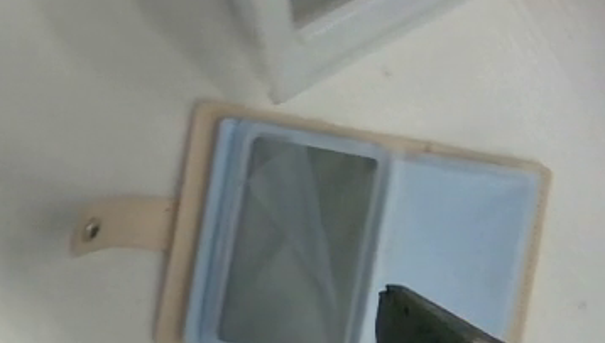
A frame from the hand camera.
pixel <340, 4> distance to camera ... 28.0 cm
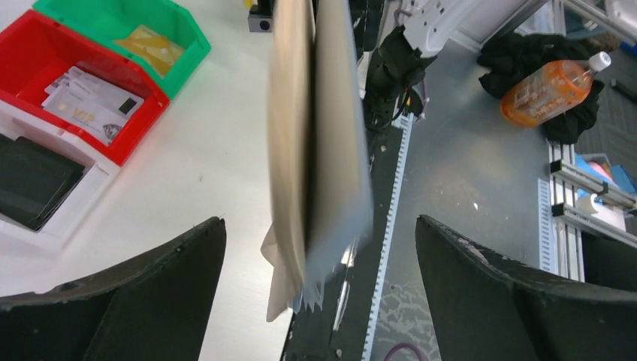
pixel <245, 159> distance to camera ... 51.1 cm
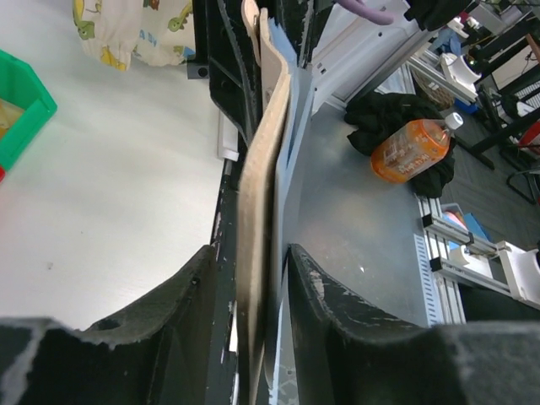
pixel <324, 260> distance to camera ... 64.8 cm
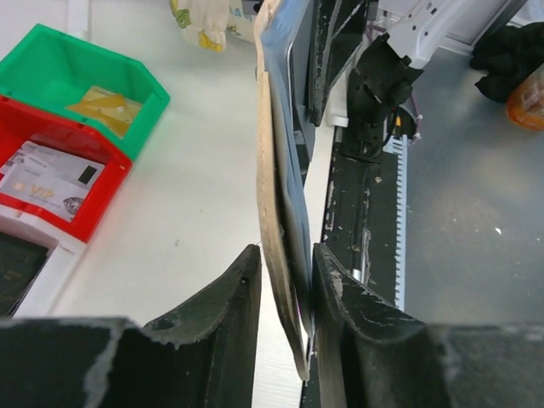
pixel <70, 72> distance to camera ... 54.3 cm
